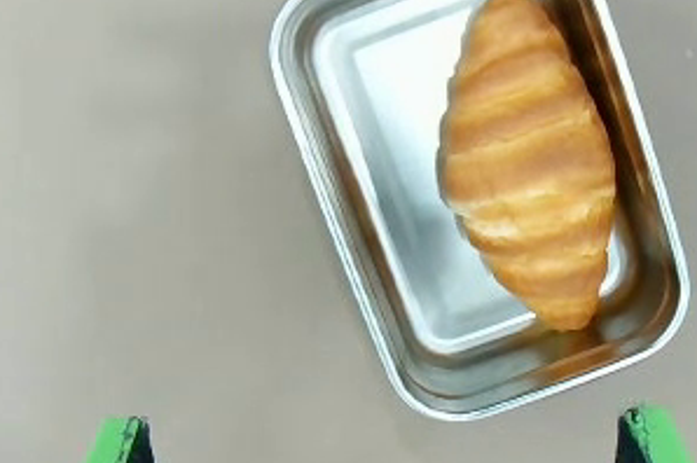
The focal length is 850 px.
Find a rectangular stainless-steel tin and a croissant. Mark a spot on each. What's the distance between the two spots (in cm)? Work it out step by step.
Rectangular stainless-steel tin: pixel (366, 47), depth ≈ 36.4 cm
Croissant: pixel (527, 153), depth ≈ 32.8 cm
Gap in the image plane ≈ 7.9 cm
Depth gap = 36.4 − 32.8 = 3.6 cm
Straight-line distance = √(gap in the image plane² + depth gap²) = √(7.9² + 3.6²) = 8.7 cm
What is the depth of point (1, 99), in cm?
37.6
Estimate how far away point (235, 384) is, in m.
0.396
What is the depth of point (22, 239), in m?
0.388
